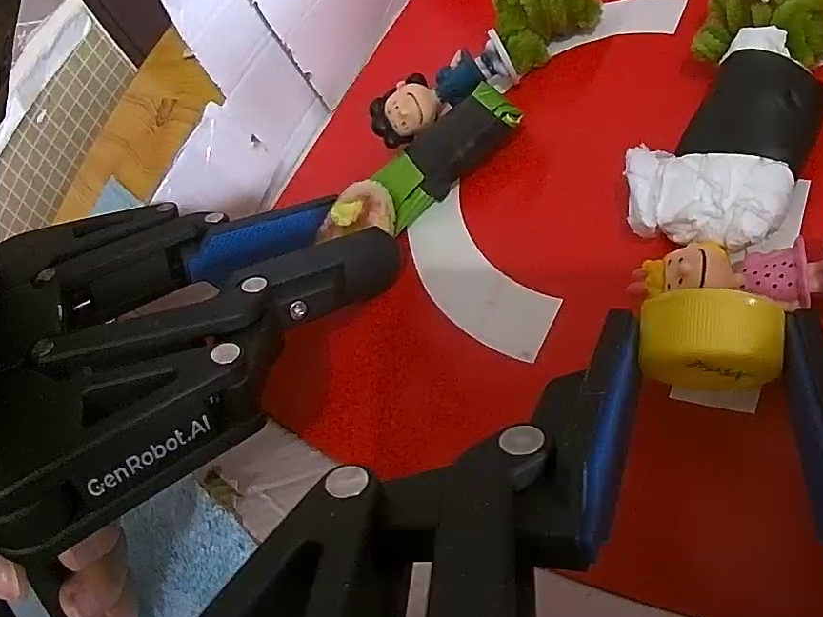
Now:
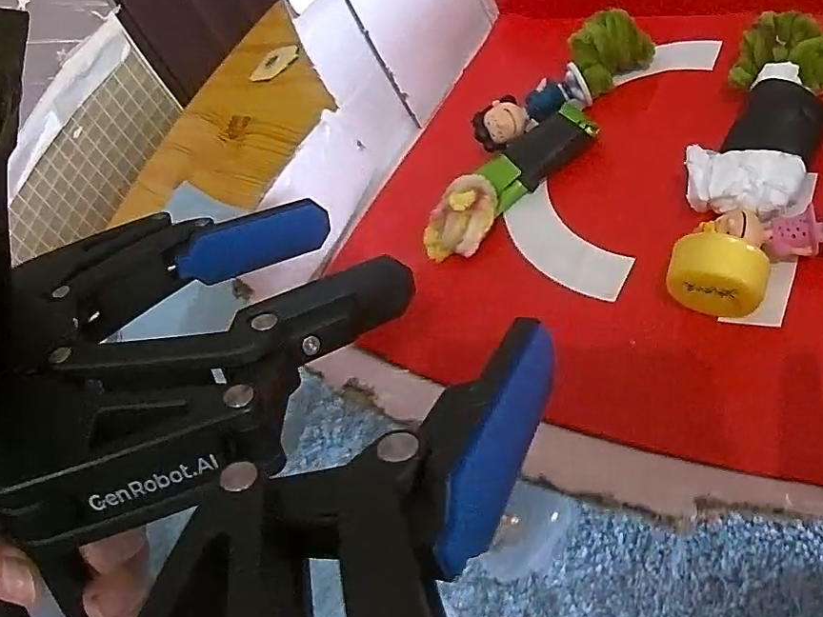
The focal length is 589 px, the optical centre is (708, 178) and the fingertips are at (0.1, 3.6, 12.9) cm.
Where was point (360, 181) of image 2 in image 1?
[258, 183]
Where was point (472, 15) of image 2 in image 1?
out of view
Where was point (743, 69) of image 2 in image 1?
[712, 36]
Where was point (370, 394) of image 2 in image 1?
[230, 490]
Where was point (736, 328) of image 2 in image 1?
[697, 411]
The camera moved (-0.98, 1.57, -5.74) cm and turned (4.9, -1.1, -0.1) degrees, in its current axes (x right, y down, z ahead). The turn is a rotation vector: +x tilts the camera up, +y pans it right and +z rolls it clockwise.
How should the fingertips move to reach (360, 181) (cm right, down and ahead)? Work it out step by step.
Same point in image 1: (258, 183)
Lens distortion: too large to triangulate
Depth ≈ 23.9 cm
Right of the camera ≈ -16.1 cm
Down from the camera ≈ 0.1 cm
From the fingertips = (right, down, depth) - fingertips = (-16.1, 0.1, 23.9) - (0.1, 3.6, 12.9) = (-16.2, -3.5, 11.0) cm
Would closing now pinch that exact spot? no
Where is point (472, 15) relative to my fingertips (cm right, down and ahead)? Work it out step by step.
Same point in image 1: out of view, so can't triangulate
Depth ≈ 29.8 cm
Right of the camera ≈ -13.0 cm
Down from the camera ≈ -9.0 cm
From the fingertips = (right, down, depth) - fingertips = (-13.0, -9.0, 29.8) - (0.1, 3.6, 12.9) = (-13.1, -12.6, 16.9) cm
Would closing now pinch that exact spot? no
